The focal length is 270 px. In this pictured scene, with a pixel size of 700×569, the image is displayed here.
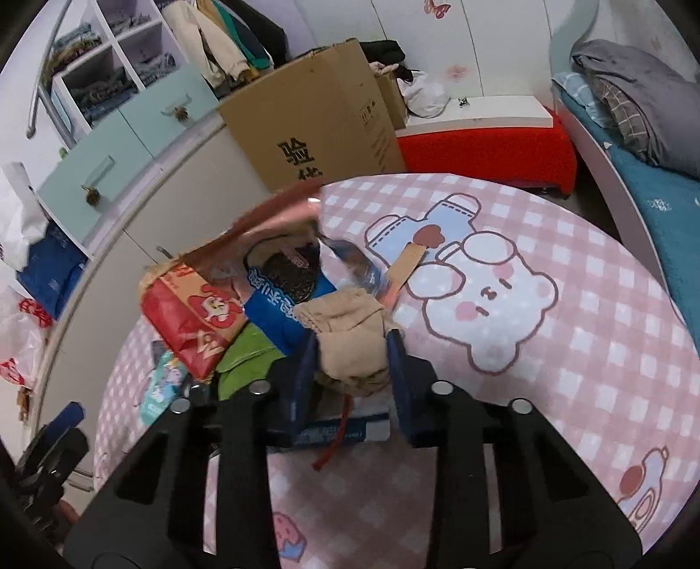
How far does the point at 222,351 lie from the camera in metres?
0.133

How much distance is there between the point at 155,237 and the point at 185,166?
244 millimetres

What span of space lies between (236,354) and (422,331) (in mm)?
100

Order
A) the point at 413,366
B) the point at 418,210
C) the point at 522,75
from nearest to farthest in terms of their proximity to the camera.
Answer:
the point at 413,366 < the point at 418,210 < the point at 522,75

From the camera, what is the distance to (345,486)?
9.8cm

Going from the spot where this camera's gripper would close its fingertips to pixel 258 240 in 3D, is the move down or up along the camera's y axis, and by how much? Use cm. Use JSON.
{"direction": "up", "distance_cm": 4.8}

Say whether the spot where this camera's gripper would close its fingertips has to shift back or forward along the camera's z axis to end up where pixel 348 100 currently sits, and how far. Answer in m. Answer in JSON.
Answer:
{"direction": "forward", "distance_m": 0.512}

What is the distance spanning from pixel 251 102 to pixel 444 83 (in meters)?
0.916

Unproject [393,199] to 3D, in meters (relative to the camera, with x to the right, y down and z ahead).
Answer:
(0.034, -0.056, 0.211)

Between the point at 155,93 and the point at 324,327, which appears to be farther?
the point at 155,93

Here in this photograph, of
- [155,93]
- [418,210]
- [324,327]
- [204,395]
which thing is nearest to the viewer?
[324,327]

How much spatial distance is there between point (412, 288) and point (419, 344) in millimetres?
36

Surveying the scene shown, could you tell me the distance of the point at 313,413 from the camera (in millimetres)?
127

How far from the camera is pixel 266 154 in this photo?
845 millimetres

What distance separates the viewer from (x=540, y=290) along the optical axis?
0.394ft

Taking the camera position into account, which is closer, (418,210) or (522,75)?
(418,210)

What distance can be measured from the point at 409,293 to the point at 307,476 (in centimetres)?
11.8

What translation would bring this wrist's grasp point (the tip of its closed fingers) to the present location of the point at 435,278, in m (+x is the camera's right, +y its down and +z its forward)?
(0.048, -0.031, 0.024)

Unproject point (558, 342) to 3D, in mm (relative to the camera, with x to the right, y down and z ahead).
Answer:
(102, 35, 101)

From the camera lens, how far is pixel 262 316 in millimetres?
116

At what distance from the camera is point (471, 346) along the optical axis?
12.1 cm

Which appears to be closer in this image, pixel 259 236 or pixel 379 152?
pixel 259 236

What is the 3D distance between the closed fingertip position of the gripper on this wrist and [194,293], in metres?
0.101

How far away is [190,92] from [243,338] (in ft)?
3.421

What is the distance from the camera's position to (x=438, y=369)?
0.396 ft

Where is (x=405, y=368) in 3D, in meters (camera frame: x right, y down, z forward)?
(0.019, 0.035, 0.089)

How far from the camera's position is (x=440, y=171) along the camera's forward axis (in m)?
1.053
